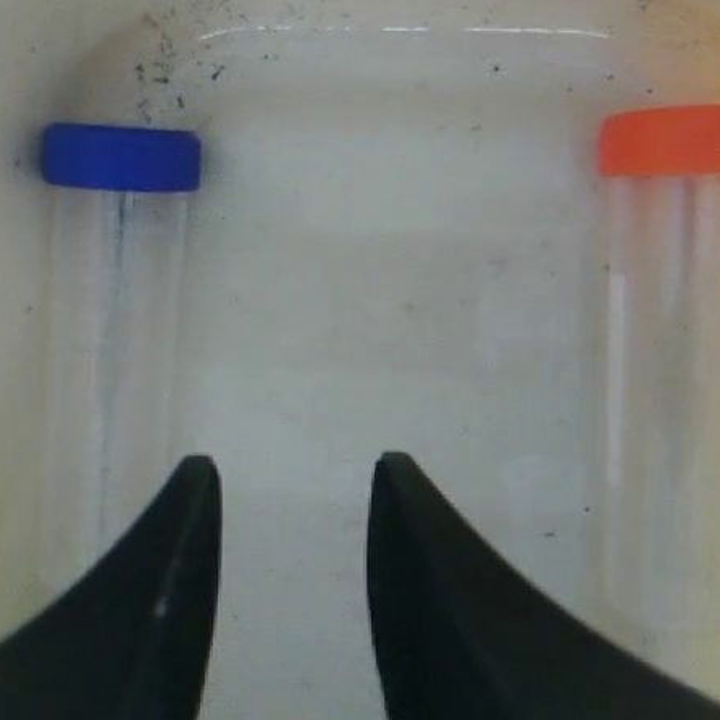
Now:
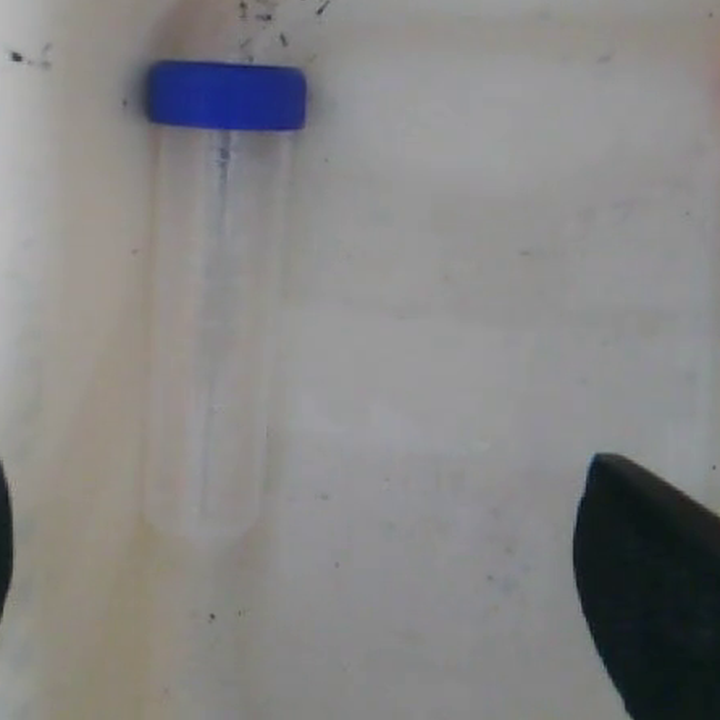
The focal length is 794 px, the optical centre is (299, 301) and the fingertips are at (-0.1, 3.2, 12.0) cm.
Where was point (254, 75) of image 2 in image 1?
[146, 138]
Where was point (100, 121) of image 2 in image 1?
out of view
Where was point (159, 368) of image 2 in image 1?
[53, 427]
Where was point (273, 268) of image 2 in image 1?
[170, 325]
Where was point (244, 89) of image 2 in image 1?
[136, 152]
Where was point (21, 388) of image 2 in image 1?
out of view
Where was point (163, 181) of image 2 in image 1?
[58, 241]
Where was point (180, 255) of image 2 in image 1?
[75, 314]
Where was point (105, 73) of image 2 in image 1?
out of view
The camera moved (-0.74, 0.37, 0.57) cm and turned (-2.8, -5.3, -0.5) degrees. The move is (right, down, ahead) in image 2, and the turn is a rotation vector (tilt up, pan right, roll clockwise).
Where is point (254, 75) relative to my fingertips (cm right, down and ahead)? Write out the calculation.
Match in image 1: (146, 138)
Lens distortion: small
Without the rotation = (146, 138) rotated by (2.8, 5.3, 0.5) degrees = (221, 99)
Shift in x = 221 - 254 = -33 px
Pixels from centre = 221 - 299 = -78 px
Depth = (focal length × move right - pixels from centre × move ahead) / shift = (794 × (-0.74) - (-78) × 0.57) / (-33) = (-587.56 - (-44.46)) / (-33) = -543.1 / (-33) = 16.5 cm
Right of the camera = (x - centre x) × depth / focal length = (254 - 299) × 16.5 / 794 = -0.9 cm
Down from the camera = (y - centre y) × depth / focal length = (75 - 301) × 16.5 / 794 = -4.7 cm
From the fingertips = (right, down, depth) - fingertips = (-0.9, -4.7, 16.5) - (-0.1, 3.2, 12.0) = (-0.8, -7.9, 4.5) cm
Between the fingers? no
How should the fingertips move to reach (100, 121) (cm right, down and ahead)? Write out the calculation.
Match in image 1: out of view, so can't triangulate
Depth by eye ≈ 16.4 cm
Right of the camera = (x - centre x) × depth / focal length = (100 - 299) × 16.4 / 794 = -4.1 cm
Down from the camera = (y - centre y) × depth / focal length = (121 - 301) × 16.4 / 794 = -3.7 cm
From the fingertips = (right, down, depth) - fingertips = (-4.1, -3.7, 16.4) - (-0.1, 3.2, 12.0) = (-4.0, -6.9, 4.4) cm
Between the fingers? no
